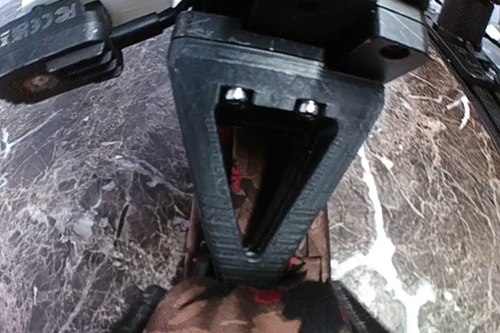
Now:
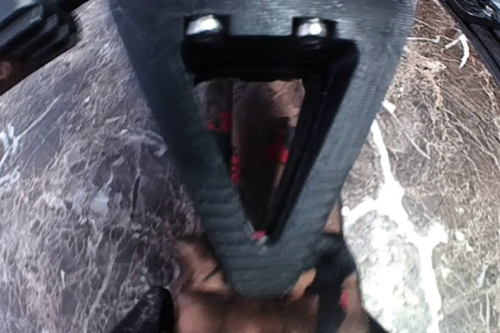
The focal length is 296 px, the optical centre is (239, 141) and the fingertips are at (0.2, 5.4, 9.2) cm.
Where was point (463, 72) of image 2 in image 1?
[462, 133]
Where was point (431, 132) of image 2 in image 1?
[427, 191]
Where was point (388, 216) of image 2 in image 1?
[377, 272]
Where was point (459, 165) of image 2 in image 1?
[453, 225]
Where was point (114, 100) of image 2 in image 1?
[112, 124]
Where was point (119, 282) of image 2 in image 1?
[92, 309]
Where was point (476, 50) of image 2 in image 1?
[476, 112]
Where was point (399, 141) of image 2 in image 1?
[394, 198]
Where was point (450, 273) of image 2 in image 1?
out of view
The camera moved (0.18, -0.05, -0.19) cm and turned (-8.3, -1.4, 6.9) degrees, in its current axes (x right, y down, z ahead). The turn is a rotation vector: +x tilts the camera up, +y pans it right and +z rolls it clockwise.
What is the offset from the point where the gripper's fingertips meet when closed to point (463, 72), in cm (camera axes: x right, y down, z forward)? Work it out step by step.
Match in image 1: (462, 133)
Lens distortion: too large to triangulate
Depth ≈ 16.3 cm
Right of the camera ≈ 15.8 cm
Down from the camera ≈ -4.9 cm
Offset = (right, down, depth) - fingertips = (15.8, -4.9, 16.3) - (0.2, 5.4, 9.2) = (15.6, -10.3, 7.1) cm
Between the fingers? no
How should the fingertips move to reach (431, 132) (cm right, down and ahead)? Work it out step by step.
Match in image 1: (427, 191)
Lens distortion: too large to triangulate
Depth ≈ 13.6 cm
Right of the camera ≈ 10.3 cm
Down from the camera ≈ -0.5 cm
Offset = (right, down, depth) - fingertips = (10.3, -0.5, 13.6) - (0.2, 5.4, 9.2) = (10.1, -5.9, 4.4) cm
Between the fingers? no
